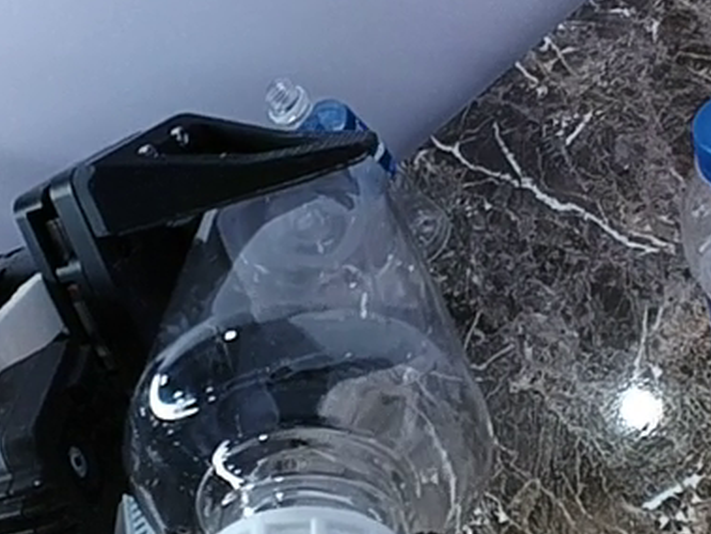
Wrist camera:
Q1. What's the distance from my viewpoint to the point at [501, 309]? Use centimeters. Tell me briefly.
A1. The point at [501, 309] sits 49.5 centimeters from the camera.

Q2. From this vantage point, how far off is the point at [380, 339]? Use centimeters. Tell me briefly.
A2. Relative to the camera, the point at [380, 339] sits at a depth of 11.9 centimeters.

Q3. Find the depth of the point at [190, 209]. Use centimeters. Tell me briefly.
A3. The point at [190, 209] lies at roughly 16.8 centimeters from the camera.

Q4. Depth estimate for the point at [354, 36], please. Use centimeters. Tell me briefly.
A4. Looking through the camera, the point at [354, 36] is about 60.5 centimeters away.

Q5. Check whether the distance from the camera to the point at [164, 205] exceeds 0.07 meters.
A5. yes

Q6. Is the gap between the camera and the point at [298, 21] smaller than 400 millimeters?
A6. no

